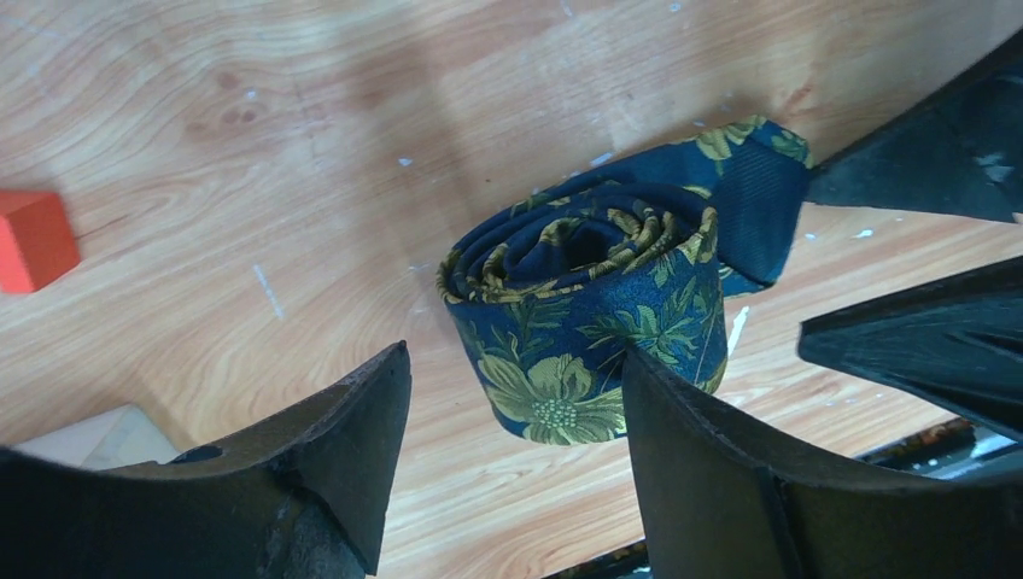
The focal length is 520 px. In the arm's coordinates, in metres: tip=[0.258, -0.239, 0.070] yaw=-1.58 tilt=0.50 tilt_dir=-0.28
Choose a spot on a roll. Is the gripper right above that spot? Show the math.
Roll: pixel (590, 316)
Going straight down, the gripper lands at: (515, 355)
Error right in the image ≈ 0.018 m
Error up in the image ≈ 0.015 m
Image right, in the arm's axes = (cos(yaw), sin(yaw)) = (cos(-1.58), sin(-1.58)) = (-0.009, -1.000)
Image up, in the arm's axes = (-sin(yaw), cos(yaw)) = (1.000, -0.009)
Move = error right × image right + error up × image up = 0.018 × (-0.009, -1.000) + 0.015 × (1.000, -0.009) = (0.015, -0.018) m
Target = tip + move = (0.258, -0.239) + (0.015, -0.018) = (0.273, -0.257) m
Distance to move = √(0.015² + (-0.018)²) = 0.023 m
Lined up (within 0.02 m)? 0.023 ≥ 0.02, so no
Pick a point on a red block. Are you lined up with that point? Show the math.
Red block: pixel (34, 239)
Going straight down, the gripper lands at: (515, 355)
Error right in the image ≈ -0.142 m
Error up in the image ≈ 0.025 m
Image right, in the arm's axes = (cos(yaw), sin(yaw)) = (cos(-1.58), sin(-1.58)) = (-0.009, -1.000)
Image up, in the arm's axes = (-sin(yaw), cos(yaw)) = (1.000, -0.009)
Move = error right × image right + error up × image up = -0.142 × (-0.009, -1.000) + 0.025 × (1.000, -0.009) = (0.026, 0.142) m
Target = tip + move = (0.258, -0.239) + (0.026, 0.142) = (0.284, -0.097) m
Distance to move = √(0.026² + 0.142²) = 0.144 m
Lined up (within 0.02 m)? 0.144 ≥ 0.02, so no
